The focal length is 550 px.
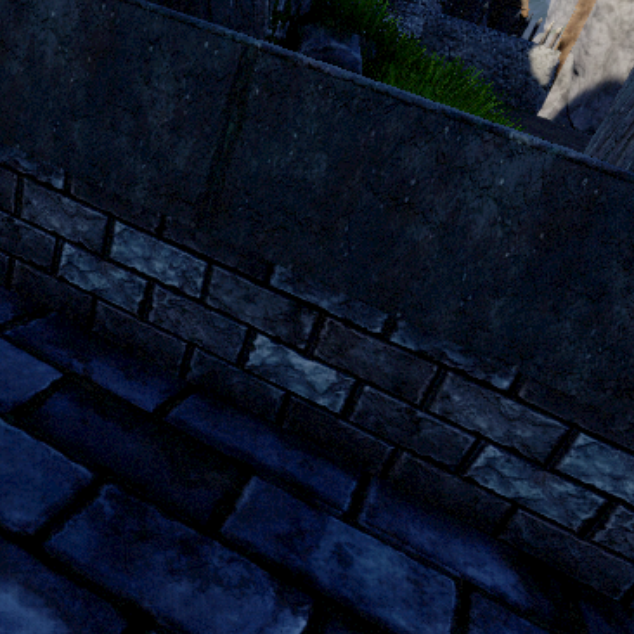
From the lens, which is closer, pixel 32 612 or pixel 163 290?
pixel 32 612

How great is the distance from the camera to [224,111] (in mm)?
1542

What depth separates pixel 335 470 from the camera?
1.71m

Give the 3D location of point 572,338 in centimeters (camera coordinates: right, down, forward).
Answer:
(64, 6, 148)

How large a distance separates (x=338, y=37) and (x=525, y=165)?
740cm

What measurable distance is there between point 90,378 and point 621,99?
2338 millimetres

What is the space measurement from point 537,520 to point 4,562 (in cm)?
143

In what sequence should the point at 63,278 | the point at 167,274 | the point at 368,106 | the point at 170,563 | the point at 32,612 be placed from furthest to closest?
the point at 63,278
the point at 167,274
the point at 368,106
the point at 170,563
the point at 32,612

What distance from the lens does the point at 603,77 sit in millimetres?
61628

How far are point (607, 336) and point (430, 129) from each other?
0.67 meters

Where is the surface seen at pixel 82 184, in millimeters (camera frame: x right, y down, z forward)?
(-766, -427, 1745)

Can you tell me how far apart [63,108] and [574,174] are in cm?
144

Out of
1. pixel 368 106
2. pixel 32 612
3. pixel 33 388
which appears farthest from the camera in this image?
pixel 33 388

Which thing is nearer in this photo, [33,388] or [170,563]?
[170,563]

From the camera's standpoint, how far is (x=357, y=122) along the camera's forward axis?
1.46 meters

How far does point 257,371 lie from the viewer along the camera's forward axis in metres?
1.78

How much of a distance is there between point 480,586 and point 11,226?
1.89m

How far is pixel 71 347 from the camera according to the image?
181 centimetres

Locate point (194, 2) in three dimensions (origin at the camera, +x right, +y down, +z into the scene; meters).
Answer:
(-0.48, -1.20, 2.16)

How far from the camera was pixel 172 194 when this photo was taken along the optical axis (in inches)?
65.4

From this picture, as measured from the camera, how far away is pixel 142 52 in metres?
1.55

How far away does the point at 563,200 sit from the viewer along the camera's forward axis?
1.39m

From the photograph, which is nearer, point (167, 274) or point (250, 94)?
point (250, 94)
